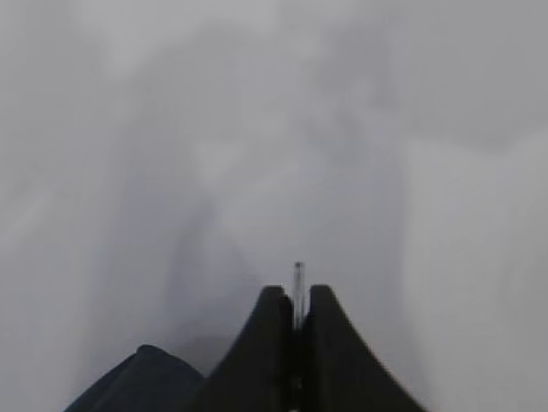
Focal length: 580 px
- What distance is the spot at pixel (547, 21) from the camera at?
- 20.5 centimetres
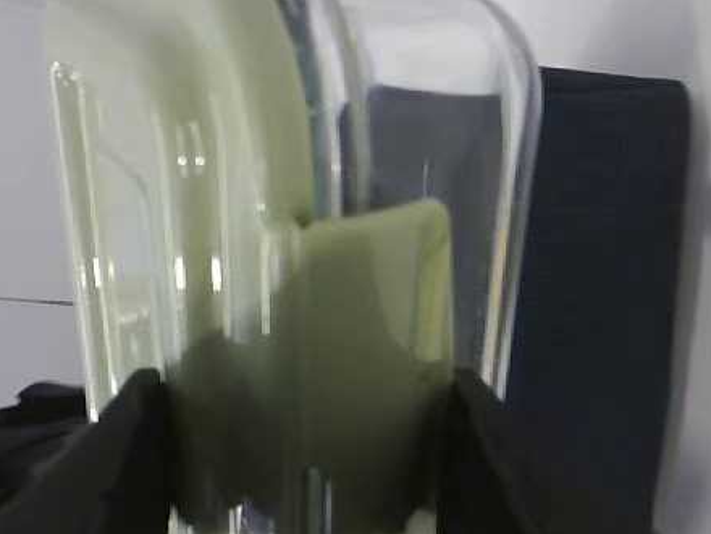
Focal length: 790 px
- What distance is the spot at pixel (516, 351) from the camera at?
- 30.2 centimetres
